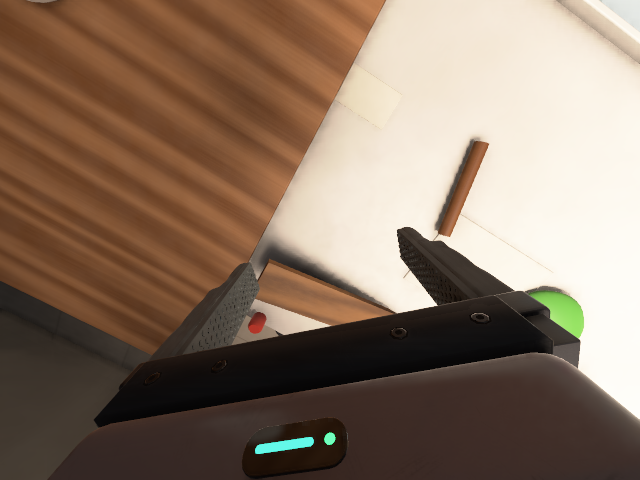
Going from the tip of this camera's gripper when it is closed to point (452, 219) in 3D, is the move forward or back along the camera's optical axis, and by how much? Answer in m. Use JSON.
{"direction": "forward", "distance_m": 0.186}

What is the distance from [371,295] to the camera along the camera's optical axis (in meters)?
0.449

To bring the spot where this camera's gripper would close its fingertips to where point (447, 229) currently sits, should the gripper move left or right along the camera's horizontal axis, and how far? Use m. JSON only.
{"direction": "right", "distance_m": 0.193}

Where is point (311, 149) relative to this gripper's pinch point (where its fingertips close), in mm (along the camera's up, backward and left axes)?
(155, -193, 17)

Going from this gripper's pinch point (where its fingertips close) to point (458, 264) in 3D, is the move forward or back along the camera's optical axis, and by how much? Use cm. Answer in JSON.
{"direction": "back", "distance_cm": 7.6}

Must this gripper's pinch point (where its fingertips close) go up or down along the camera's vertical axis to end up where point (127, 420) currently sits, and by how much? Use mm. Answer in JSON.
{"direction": "down", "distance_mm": 30}

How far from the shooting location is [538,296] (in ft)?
1.331

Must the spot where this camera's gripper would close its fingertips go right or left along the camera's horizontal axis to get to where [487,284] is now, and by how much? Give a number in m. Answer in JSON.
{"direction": "right", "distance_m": 0.058}

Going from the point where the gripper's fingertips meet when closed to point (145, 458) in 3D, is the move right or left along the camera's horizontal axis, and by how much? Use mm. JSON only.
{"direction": "left", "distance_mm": 38}

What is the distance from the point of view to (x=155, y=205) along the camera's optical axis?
0.417m

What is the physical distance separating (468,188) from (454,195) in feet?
0.065

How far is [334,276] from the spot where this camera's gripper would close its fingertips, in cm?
26.4

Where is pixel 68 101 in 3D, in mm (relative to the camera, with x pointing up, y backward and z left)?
(212, -375, 386)

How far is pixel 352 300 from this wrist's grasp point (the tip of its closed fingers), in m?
0.256

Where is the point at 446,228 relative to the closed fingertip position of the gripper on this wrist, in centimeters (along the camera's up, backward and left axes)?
(3.3, -19.2, -19.1)

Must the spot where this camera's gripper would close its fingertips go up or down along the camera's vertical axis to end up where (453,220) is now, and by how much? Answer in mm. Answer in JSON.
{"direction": "up", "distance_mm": 45}

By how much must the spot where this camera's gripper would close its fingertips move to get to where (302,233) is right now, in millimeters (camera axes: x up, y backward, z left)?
(27, -237, 34)

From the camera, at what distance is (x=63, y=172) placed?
411 mm

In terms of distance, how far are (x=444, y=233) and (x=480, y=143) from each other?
13.4cm

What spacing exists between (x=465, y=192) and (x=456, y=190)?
1.2cm
